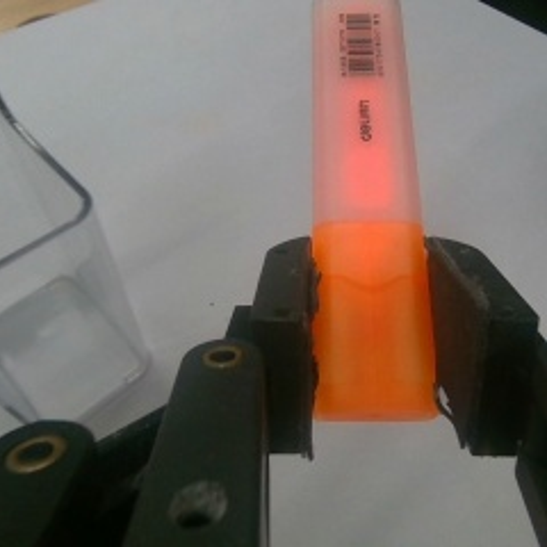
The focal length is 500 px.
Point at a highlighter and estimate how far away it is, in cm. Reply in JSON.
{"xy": [370, 322], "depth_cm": 8.5}
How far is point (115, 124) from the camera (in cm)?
25.6
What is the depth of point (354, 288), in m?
0.087
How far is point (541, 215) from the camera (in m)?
0.248
